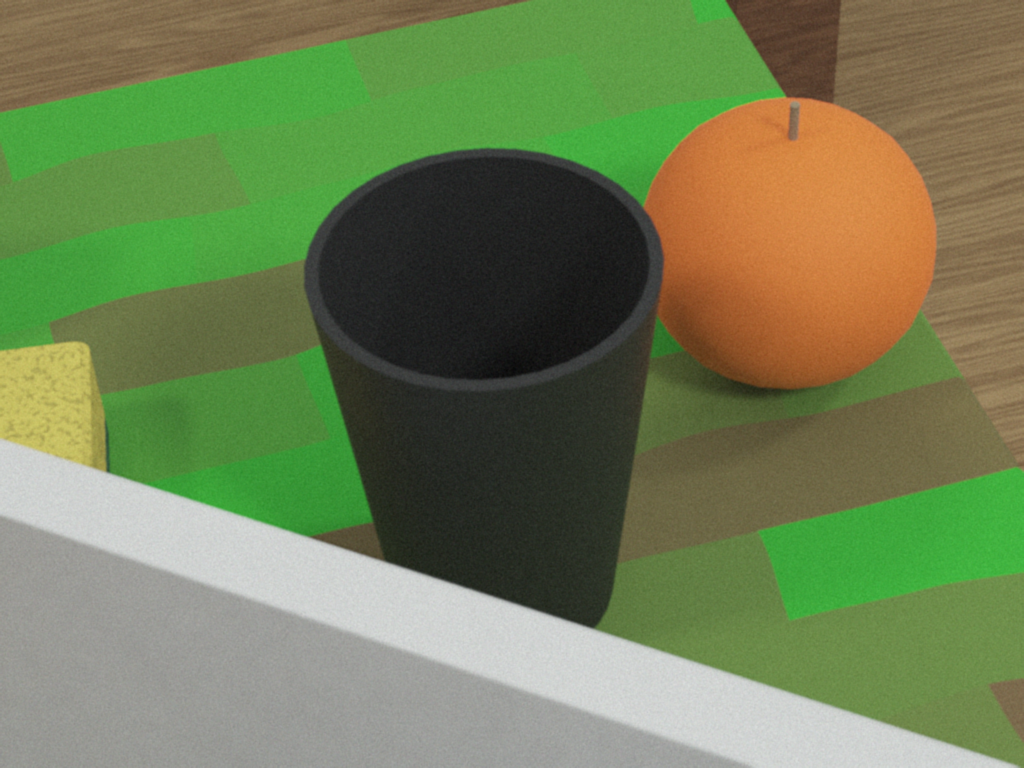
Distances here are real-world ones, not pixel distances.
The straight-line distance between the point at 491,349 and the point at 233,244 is 13.1cm.
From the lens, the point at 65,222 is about 64.4cm away.
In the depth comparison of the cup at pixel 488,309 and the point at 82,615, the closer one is the point at 82,615.
